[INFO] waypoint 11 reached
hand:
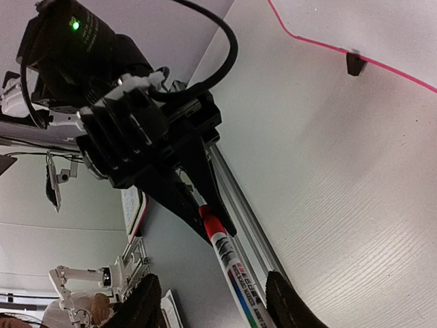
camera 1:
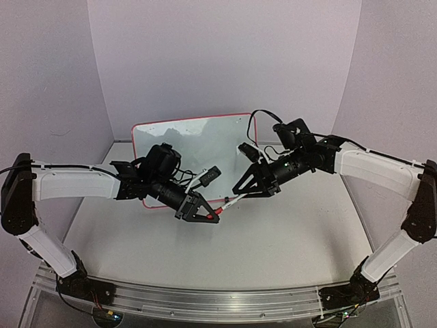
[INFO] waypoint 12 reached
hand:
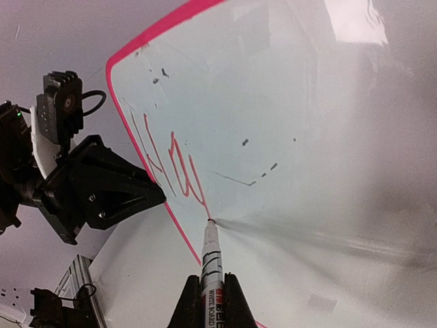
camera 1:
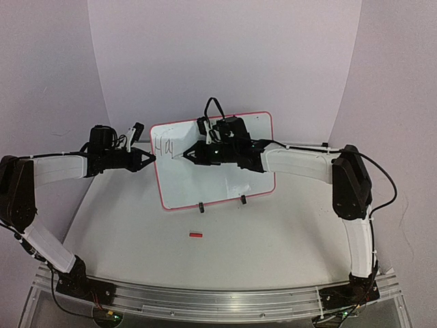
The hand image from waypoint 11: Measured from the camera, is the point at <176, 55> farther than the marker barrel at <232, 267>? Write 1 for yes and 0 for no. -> 1
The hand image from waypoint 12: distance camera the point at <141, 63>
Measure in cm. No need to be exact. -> roughly 10 centimetres
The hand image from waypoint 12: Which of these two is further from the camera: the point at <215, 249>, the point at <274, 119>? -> the point at <215, 249>
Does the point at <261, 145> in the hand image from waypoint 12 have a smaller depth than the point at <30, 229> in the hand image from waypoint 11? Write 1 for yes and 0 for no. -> 1
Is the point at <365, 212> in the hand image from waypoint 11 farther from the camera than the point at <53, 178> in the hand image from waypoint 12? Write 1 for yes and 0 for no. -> 1
